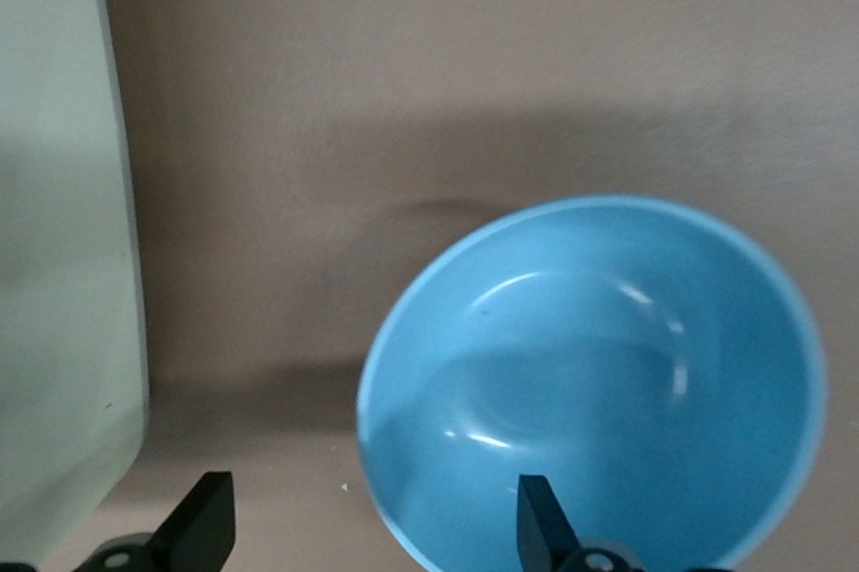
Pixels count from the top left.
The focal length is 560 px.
1. Work out how far left or right the blue bowl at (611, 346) is from the claw. [cm] Return JSON. Positive means left.
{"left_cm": -8.5}
2. by how far is the blue bowl above or below the gripper axis in the wrist cam image
[cm] Return JSON. Count up as positive.
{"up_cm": 4.2}
